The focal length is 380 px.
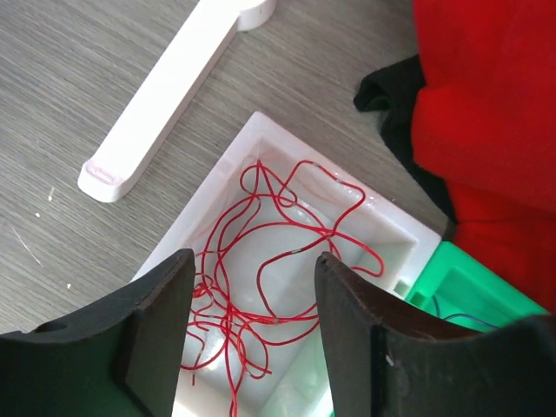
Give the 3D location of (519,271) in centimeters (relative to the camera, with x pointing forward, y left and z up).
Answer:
(24.1, -15.1, -4.0)

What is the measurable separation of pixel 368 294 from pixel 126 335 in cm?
5.9

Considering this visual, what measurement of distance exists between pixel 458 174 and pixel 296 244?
0.113 meters

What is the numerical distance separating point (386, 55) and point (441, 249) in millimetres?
170

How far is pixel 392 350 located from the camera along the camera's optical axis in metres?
0.065

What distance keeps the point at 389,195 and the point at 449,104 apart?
93mm

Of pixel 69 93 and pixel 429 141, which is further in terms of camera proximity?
pixel 69 93

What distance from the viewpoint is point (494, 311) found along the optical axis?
0.734 feet

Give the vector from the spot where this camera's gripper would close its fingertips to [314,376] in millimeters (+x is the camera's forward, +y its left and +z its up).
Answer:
(75, -32, -81)

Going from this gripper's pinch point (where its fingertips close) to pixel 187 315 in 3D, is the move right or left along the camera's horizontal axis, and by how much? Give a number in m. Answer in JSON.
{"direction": "left", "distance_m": 0.023}

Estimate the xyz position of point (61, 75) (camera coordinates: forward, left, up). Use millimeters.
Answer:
(273, 162, 100)

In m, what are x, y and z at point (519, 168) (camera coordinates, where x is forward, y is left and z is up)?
(0.164, -0.102, 0.017)

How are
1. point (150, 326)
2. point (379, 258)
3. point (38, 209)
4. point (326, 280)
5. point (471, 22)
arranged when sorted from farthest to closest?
point (38, 209) > point (379, 258) > point (471, 22) > point (326, 280) > point (150, 326)

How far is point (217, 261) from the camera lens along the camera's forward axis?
0.261 meters

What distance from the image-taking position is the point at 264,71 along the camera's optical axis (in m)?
0.287

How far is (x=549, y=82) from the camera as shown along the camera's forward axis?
5.17 inches

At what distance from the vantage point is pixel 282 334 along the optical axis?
0.852ft

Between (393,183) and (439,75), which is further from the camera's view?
(393,183)

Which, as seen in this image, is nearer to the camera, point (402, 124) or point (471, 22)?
point (471, 22)

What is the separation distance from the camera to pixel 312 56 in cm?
29.2

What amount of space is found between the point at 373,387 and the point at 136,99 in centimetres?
24.0

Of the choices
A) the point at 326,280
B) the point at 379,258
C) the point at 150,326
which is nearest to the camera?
the point at 150,326

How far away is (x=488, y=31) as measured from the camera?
0.515 feet

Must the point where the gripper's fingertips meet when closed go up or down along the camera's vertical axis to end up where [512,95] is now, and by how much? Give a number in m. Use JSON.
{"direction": "up", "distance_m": 0.063}

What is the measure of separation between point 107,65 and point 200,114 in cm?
8.0

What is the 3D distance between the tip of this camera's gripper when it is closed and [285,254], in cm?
12.0

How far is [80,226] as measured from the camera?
26.1 cm
